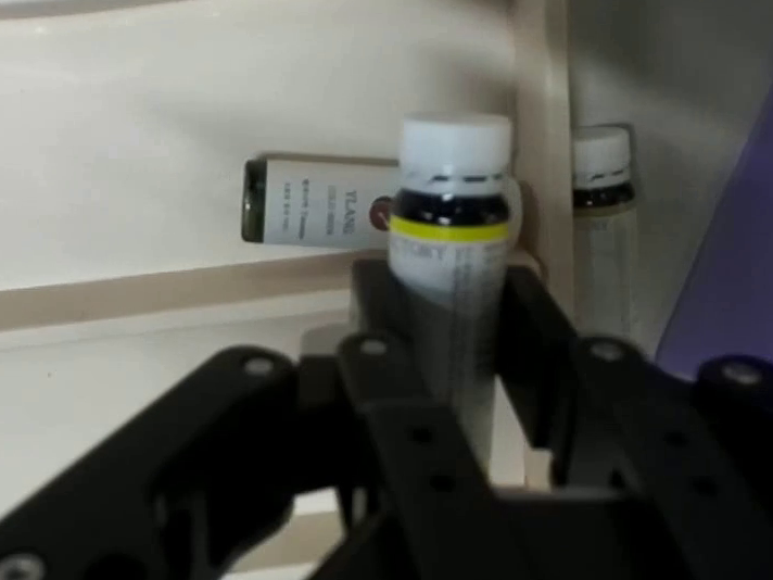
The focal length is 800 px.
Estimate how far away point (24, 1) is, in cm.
20.6
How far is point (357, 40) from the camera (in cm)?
22.7
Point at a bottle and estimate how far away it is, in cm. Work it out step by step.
Pixel: (452, 214)
Opposite edges: (402, 282), (501, 291)
Size in the image = sqrt((501 - 402)^2 + (291 - 282)^2) = 99 px
Actual size ≈ 2.0 cm
Depth = focal length * actual size / size in the image = 800 * 2.0 / 99 = 16.2 cm
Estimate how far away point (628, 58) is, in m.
0.236
